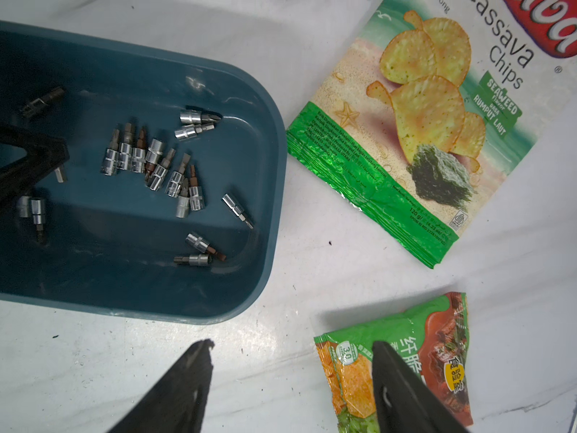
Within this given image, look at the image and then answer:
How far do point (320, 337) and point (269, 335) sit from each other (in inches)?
2.07

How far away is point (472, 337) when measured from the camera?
25.1 centimetres

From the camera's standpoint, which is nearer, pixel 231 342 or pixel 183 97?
pixel 183 97

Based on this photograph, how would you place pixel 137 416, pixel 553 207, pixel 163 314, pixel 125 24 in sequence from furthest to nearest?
1. pixel 553 207
2. pixel 125 24
3. pixel 163 314
4. pixel 137 416

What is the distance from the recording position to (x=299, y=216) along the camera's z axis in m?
0.231

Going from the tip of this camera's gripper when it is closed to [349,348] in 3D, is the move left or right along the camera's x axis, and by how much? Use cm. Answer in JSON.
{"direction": "right", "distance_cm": 5.5}

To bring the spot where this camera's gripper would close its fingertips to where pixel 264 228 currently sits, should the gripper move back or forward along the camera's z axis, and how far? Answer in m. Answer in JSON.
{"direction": "forward", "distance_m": 0.128}

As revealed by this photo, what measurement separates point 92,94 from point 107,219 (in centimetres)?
10.2

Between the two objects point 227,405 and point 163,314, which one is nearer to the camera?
point 163,314

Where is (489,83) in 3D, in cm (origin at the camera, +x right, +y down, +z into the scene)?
(17.5, -10.8, 20.7)

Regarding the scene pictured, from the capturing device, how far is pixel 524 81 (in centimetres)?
20.9

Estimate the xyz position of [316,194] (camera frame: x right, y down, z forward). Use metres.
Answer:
(0.027, -0.019, 0.229)

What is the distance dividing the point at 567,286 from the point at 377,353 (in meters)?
0.305

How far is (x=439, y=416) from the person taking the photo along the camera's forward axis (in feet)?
0.195

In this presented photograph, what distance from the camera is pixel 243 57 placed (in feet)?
0.698

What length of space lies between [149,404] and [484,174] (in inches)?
10.98

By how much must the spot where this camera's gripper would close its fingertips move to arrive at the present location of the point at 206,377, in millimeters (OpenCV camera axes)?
(-33, 6, -3)

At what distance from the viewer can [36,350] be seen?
239mm

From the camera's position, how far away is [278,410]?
25.5 centimetres

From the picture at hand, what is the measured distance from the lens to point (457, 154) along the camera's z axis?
8.47 inches

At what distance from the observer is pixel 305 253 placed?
23.6cm

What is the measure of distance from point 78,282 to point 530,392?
46.0 cm

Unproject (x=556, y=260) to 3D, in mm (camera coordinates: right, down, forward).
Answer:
(277, 42, 244)

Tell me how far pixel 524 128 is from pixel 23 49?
1.298 feet

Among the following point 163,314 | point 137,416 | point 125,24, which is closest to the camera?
point 137,416

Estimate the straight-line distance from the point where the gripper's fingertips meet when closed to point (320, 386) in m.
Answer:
0.198
